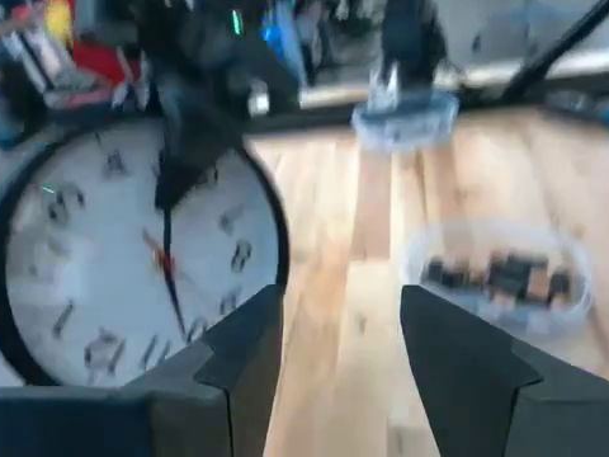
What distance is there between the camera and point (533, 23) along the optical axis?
271.7 centimetres

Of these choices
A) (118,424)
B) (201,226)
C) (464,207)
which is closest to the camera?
(118,424)

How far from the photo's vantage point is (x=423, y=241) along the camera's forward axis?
0.442 m

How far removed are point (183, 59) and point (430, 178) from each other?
1.214 ft

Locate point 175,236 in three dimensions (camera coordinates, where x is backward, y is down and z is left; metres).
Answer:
(-0.277, 0.006, 0.086)

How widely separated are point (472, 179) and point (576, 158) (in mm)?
127

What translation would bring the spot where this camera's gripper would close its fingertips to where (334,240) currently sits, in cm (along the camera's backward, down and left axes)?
(-36.7, -0.6, -2.3)

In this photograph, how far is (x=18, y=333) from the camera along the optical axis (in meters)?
0.209

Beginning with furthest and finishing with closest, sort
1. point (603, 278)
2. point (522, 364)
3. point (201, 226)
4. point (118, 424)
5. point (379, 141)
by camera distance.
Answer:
point (379, 141), point (603, 278), point (201, 226), point (522, 364), point (118, 424)

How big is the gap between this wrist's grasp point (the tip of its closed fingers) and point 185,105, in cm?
18.3

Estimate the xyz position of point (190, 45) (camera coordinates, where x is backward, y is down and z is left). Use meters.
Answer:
(-0.235, -0.105, 0.065)

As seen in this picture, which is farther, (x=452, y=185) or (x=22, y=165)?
(x=452, y=185)

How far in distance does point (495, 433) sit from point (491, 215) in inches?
16.82

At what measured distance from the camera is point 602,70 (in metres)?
0.605

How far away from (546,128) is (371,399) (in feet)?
1.487

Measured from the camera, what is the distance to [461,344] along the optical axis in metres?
0.073

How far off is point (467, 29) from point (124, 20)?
3252 millimetres

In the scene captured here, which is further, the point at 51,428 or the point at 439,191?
the point at 439,191

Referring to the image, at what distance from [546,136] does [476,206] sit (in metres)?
0.177

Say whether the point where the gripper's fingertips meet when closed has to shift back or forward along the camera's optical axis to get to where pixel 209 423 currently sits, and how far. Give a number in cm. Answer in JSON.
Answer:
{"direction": "back", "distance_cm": 6.6}

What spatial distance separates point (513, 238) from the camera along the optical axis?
1.368 ft

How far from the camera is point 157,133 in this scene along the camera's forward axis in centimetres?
25.6

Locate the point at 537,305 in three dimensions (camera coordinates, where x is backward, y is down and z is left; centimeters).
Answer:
(-31.7, 6.0, -18.3)

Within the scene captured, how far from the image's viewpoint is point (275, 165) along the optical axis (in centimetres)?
64.0

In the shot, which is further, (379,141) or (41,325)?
(379,141)

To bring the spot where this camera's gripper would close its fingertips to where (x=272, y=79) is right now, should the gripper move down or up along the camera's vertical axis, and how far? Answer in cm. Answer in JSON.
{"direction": "up", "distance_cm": 10.4}

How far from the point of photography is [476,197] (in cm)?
47.7
